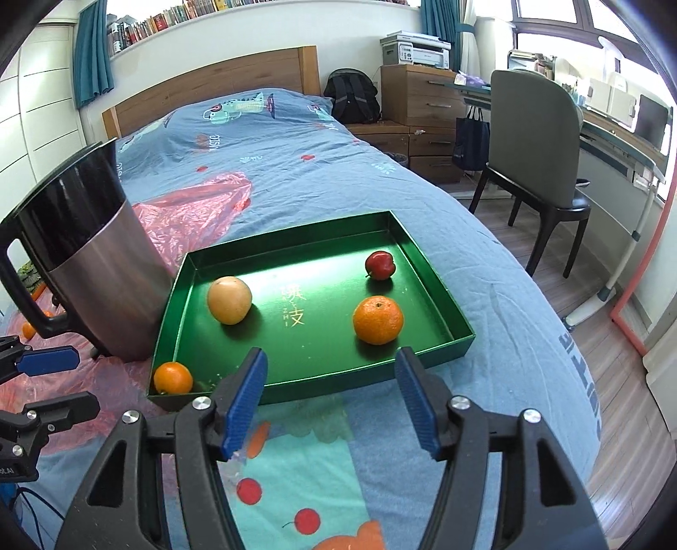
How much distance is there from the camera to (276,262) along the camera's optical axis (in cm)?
33.5

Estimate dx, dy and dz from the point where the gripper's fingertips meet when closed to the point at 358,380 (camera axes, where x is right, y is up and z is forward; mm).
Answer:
(21, -40, 69)

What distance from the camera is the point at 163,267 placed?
0.889ft

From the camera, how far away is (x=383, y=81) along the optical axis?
53.71 inches

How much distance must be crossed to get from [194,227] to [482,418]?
1.445 feet

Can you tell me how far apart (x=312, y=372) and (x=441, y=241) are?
238mm

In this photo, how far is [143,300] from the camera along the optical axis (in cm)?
22.6

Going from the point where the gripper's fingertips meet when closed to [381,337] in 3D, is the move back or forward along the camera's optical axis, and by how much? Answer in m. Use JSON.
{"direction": "forward", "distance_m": 0.091}

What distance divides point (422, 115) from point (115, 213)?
167.5 cm

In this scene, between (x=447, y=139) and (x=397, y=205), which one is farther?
(x=447, y=139)

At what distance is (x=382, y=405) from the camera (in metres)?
0.192

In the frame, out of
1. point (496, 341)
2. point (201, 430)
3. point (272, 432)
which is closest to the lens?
point (201, 430)

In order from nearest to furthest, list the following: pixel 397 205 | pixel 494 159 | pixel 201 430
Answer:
pixel 201 430, pixel 397 205, pixel 494 159

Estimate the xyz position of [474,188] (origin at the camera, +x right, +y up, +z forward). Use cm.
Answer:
(103.8, 69.2, 158.2)

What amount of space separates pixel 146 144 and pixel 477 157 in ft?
5.925

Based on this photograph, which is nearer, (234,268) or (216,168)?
(234,268)

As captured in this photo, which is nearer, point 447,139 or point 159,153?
point 159,153

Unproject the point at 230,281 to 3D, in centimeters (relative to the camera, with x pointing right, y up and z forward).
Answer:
(-10.3, 0.2, 25.6)

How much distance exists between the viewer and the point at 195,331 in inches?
10.43

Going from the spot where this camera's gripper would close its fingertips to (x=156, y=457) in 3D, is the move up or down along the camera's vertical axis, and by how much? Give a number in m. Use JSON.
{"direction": "down", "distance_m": 0.022}

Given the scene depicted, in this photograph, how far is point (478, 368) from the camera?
19.5 cm

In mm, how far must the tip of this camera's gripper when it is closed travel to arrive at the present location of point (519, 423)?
93

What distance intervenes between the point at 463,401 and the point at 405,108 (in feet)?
5.549

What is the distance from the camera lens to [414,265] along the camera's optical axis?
301 mm

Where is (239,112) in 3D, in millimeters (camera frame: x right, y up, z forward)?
(-442, 833, 1012)

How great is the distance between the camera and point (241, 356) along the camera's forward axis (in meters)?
0.237

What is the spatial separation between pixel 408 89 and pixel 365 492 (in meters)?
1.714
